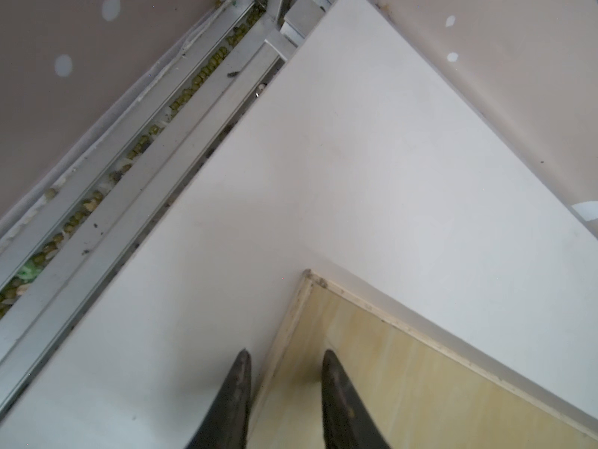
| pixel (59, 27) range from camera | 0.085 m |
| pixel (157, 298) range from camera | 0.091 m |
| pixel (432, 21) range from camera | 0.152 m |
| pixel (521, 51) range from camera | 0.144 m |
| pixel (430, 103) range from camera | 0.140 m |
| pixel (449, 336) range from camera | 0.130 m |
